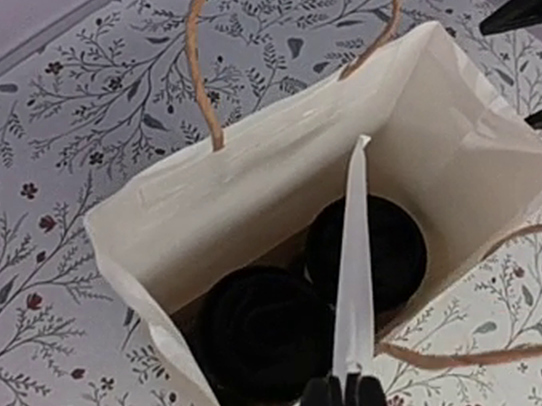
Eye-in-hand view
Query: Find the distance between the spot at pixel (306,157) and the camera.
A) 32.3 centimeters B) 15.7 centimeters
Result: A)
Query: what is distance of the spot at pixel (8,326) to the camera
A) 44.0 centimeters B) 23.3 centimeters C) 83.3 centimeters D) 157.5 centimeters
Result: A)
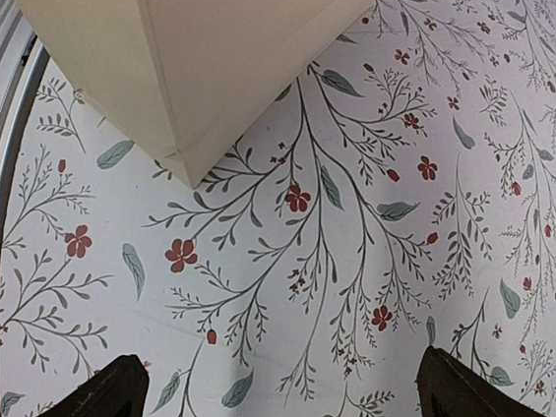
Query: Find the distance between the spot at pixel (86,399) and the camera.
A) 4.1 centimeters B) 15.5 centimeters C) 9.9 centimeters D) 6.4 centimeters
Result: D)
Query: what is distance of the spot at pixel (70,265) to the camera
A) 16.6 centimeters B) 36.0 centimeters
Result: A)
